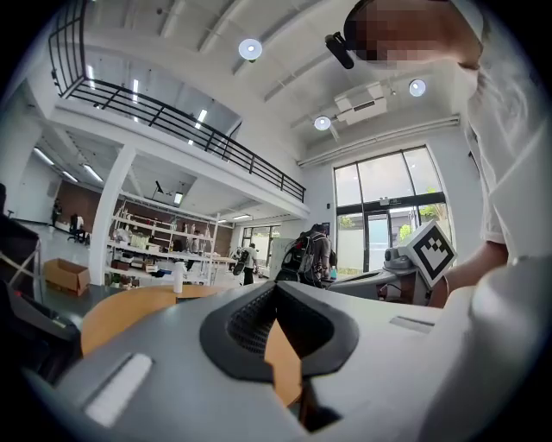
### Camera-to-pixel (255,230) range? Use m. Format: JSON
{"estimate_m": 6.66}

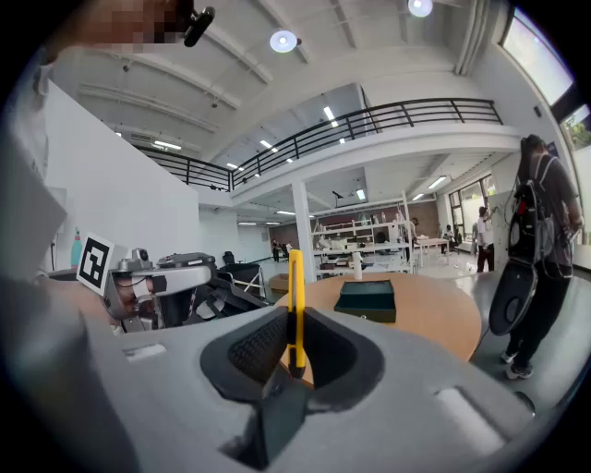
### Camera-to-pixel (358,308) range? Use m. Format: JSON
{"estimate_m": 0.58}

